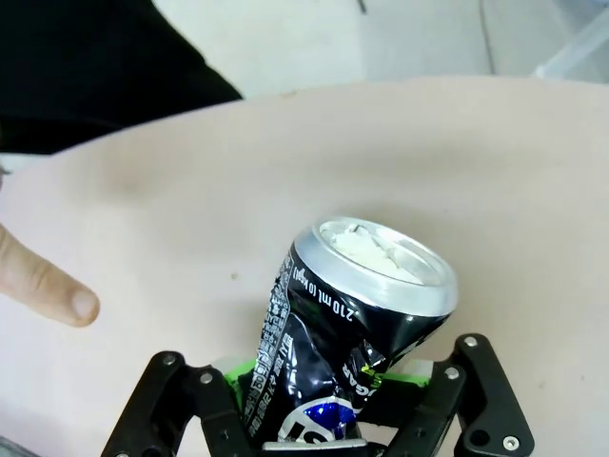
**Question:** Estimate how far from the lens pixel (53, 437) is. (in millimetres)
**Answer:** Roughly 222 millimetres.

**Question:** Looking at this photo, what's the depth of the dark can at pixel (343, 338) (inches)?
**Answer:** Roughly 3.5 inches.

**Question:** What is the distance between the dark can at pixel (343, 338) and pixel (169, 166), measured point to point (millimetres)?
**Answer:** Roughly 149 millimetres.

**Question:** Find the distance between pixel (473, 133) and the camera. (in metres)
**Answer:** Roughly 0.161 metres.

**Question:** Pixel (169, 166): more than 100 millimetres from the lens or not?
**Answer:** Yes.

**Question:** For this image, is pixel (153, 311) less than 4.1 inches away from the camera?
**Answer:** No.

